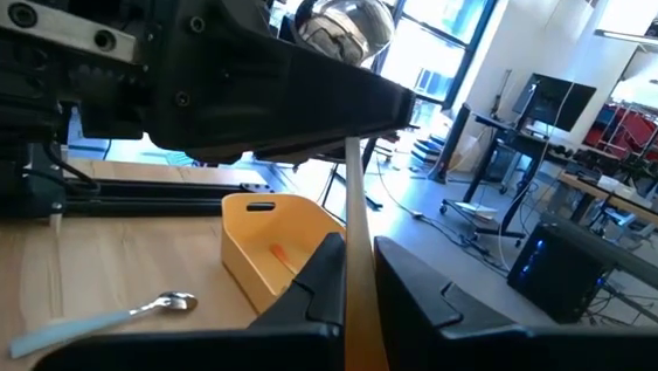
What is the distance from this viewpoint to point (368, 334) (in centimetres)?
8.1

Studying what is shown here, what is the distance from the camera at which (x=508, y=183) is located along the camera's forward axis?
467.8cm

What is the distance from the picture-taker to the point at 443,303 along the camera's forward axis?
2.59 inches

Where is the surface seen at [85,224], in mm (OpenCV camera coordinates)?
(-302, 48, 470)

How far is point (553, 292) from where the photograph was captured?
2.50 meters

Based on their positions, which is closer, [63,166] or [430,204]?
[63,166]

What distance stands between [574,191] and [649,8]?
332.7 cm

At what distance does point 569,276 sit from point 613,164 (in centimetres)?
98.1

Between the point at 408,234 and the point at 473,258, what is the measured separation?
542 mm

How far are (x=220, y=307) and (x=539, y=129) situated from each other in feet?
10.86

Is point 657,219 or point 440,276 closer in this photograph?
point 440,276

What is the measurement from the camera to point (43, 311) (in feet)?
1.11

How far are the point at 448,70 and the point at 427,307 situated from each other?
5.43 m

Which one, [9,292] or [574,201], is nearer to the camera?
[9,292]

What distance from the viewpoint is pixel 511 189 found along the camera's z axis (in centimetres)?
461.7

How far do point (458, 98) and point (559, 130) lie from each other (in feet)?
7.58

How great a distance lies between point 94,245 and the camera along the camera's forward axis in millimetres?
439

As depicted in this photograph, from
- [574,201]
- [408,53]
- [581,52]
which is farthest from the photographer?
[581,52]

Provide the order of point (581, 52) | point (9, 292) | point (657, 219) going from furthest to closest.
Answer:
point (581, 52), point (657, 219), point (9, 292)

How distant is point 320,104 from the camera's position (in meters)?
0.12

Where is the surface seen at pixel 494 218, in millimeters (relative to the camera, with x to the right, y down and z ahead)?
(1517, 298, 3436)

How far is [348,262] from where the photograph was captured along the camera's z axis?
0.09 metres

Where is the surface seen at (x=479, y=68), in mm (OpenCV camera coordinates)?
(2024, -1567, 5037)
